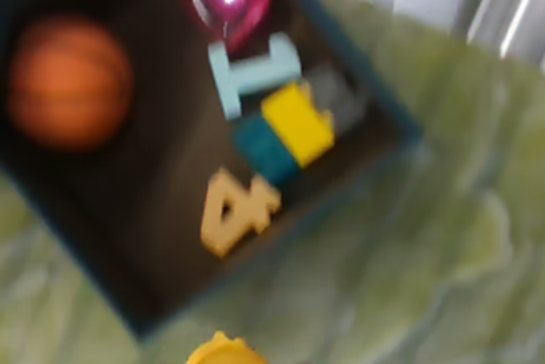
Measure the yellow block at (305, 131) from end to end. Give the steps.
Actual size ≈ 3.5 cm
Opposite edges: (277, 92), (322, 154)
Apparent size = √((322 - 277)² + (154 - 92)²) = 77 px
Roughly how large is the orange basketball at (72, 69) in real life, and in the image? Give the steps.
Actual size ≈ 5.7 cm
Opposite edges: (63, 150), (79, 19)
Apparent size = √((79 - 63)² + (150 - 19)²) = 132 px
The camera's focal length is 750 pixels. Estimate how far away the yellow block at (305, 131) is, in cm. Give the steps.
Distance = focal length · actual size / apparent size = 750 · 3.5 / 77 = 34.1 cm
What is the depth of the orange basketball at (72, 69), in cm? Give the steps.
Distance = focal length · actual size / apparent size = 750 · 5.7 / 132 = 32.4 cm
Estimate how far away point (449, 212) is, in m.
0.37
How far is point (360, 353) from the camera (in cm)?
37.9
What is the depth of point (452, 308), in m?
0.38
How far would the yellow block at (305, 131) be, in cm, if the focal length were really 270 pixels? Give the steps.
Distance = focal length · actual size / apparent size = 270 · 3.5 / 77 = 12.3 cm
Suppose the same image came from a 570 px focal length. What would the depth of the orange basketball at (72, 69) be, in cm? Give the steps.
Distance = focal length · actual size / apparent size = 570 · 5.7 / 132 = 24.6 cm
